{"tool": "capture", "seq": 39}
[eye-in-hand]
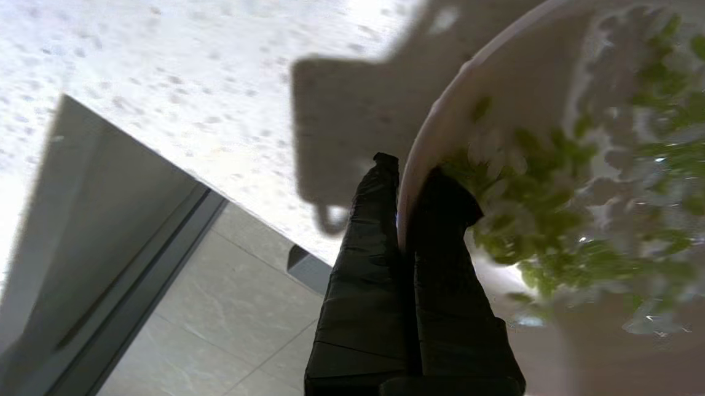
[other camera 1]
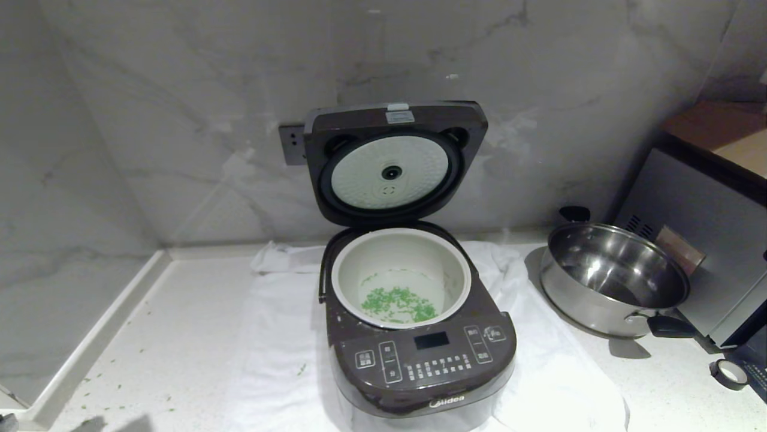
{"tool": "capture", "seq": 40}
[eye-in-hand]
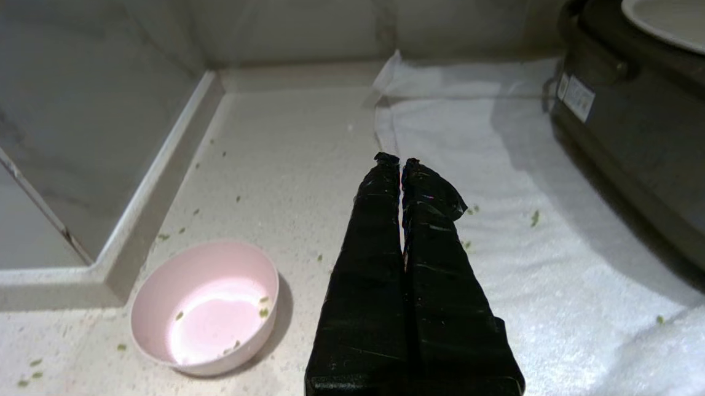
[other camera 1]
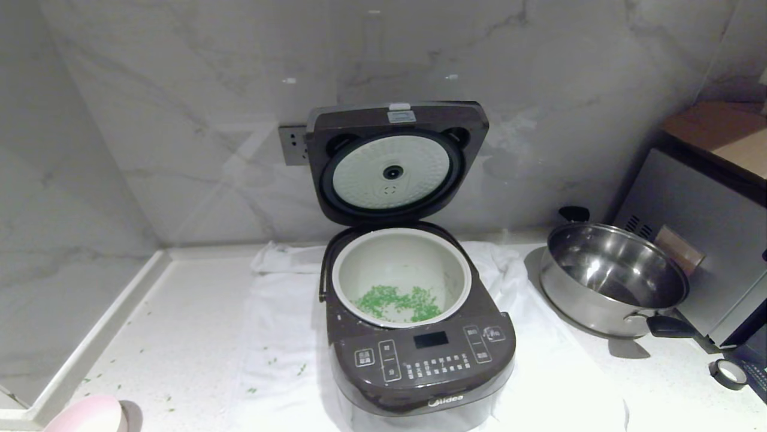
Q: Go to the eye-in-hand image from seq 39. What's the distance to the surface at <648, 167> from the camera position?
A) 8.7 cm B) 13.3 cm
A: B
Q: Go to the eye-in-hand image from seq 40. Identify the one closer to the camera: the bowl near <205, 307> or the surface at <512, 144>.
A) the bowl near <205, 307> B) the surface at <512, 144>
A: A
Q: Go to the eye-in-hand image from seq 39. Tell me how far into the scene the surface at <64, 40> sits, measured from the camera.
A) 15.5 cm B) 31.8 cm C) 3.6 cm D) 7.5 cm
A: A
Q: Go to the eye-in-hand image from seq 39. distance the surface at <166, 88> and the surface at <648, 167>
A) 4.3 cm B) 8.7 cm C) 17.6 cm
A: C
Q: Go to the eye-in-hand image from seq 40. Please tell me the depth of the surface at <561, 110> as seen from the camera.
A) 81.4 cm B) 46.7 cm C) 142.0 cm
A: B
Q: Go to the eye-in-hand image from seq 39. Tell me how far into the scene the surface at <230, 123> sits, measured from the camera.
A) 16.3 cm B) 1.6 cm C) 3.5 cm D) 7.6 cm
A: A
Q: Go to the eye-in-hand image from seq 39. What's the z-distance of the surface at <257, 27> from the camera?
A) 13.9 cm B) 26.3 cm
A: A
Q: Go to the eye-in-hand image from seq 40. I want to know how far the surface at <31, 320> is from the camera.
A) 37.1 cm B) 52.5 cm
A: A
